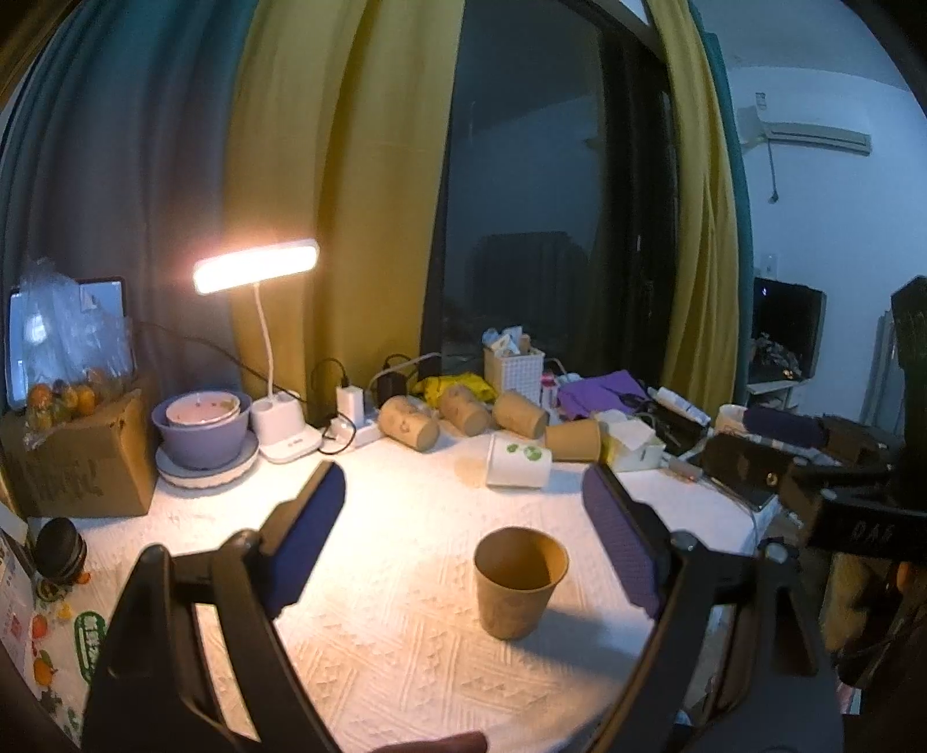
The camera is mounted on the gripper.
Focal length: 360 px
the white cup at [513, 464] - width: 5.8 centimeters.
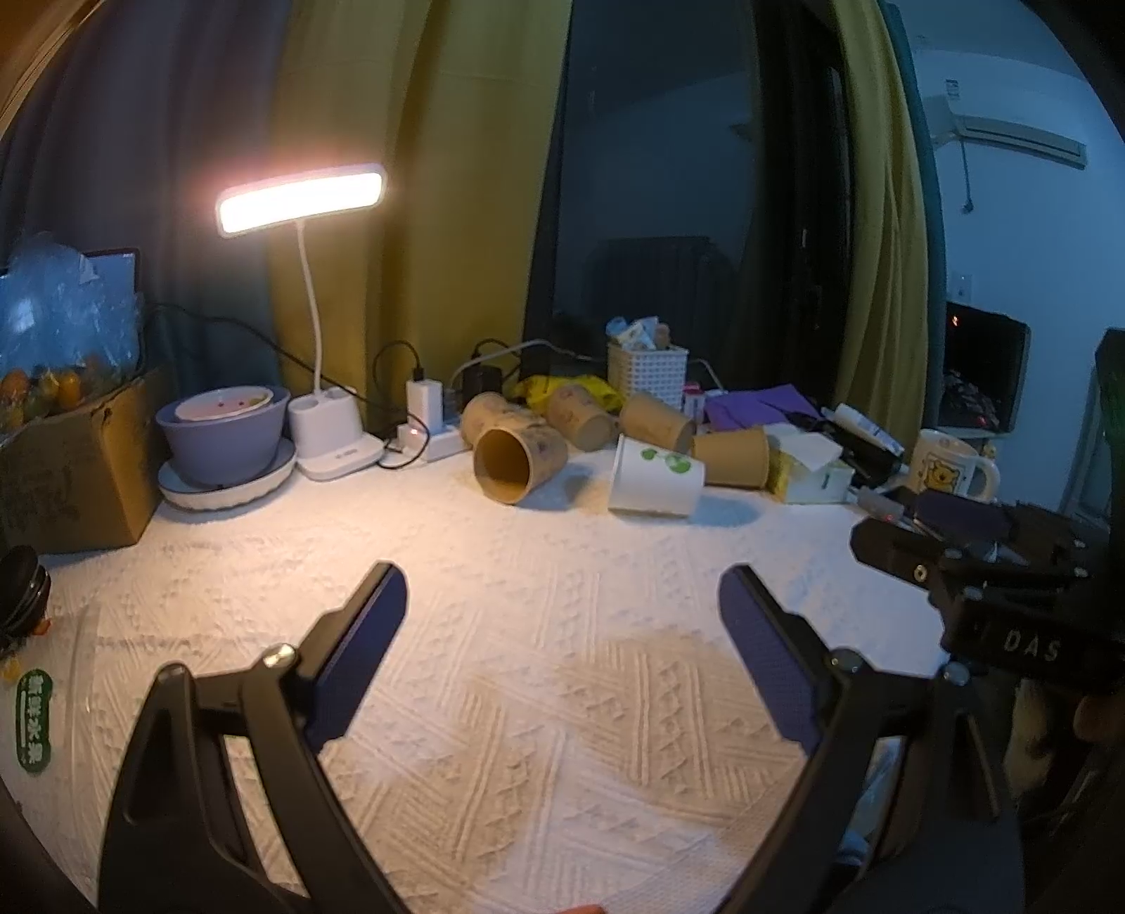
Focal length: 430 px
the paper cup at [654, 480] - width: 5.7 centimeters.
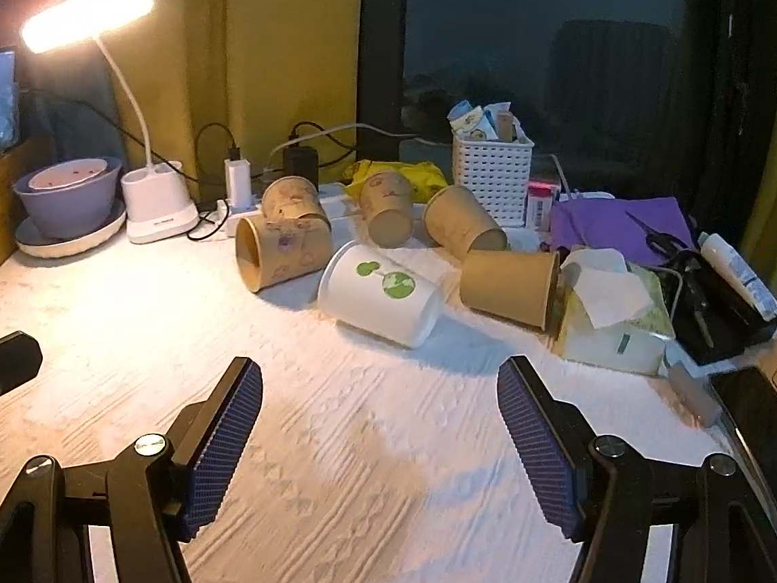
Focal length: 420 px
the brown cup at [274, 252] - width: 5.7 centimeters.
